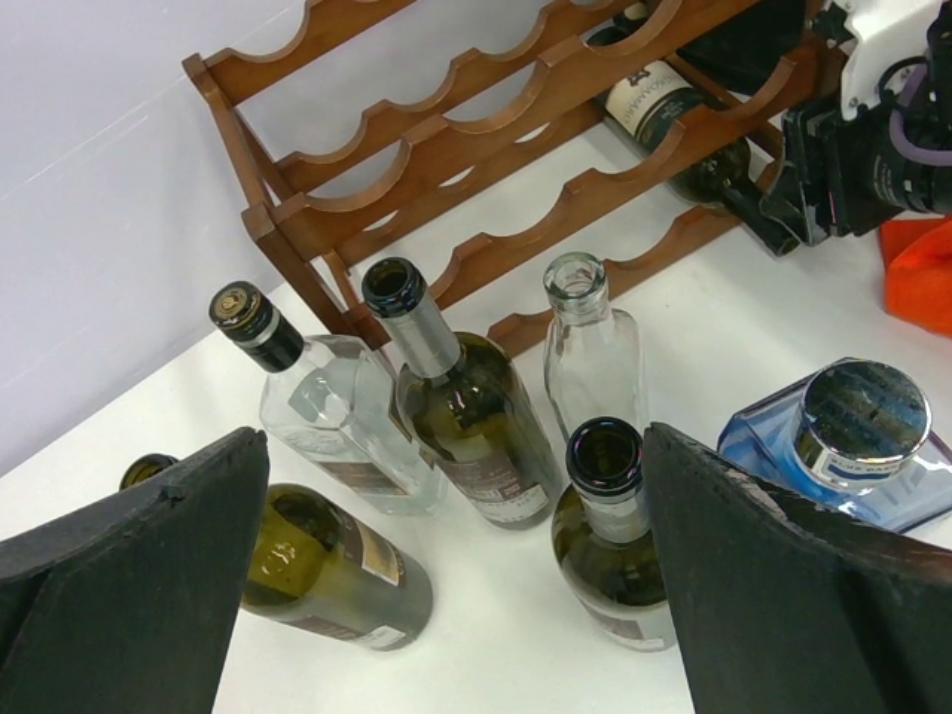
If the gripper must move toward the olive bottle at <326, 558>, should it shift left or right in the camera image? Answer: left
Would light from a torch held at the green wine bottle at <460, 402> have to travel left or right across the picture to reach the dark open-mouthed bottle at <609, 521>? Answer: right
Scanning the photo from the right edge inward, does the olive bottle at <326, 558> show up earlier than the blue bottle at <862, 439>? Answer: no
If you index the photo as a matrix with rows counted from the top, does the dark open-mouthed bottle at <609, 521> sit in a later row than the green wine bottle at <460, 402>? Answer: yes
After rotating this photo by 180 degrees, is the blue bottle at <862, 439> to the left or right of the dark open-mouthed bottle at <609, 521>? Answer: left
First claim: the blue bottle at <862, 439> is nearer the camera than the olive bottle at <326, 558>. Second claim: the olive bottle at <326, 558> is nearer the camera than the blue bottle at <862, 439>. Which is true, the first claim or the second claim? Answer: the first claim
